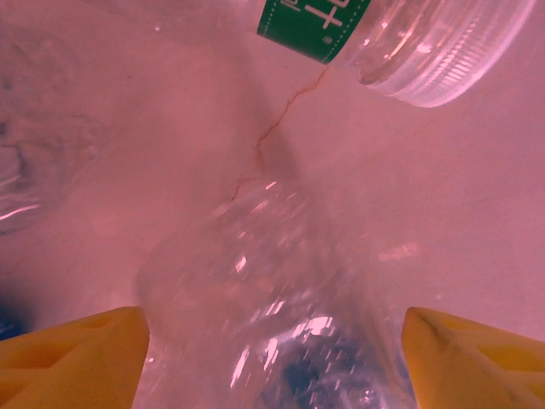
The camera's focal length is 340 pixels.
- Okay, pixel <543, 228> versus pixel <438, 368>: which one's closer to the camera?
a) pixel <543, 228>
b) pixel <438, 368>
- b) pixel <438, 368>
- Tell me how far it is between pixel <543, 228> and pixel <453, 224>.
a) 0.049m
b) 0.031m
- b) 0.031m
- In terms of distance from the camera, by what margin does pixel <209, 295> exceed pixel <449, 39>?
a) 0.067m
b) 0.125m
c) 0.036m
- a) 0.067m
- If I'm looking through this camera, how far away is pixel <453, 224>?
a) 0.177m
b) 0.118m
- b) 0.118m
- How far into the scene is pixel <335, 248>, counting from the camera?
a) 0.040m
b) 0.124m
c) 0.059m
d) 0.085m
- b) 0.124m
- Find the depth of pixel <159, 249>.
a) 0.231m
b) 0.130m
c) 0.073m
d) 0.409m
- b) 0.130m
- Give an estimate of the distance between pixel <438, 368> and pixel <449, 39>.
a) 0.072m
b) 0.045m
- a) 0.072m
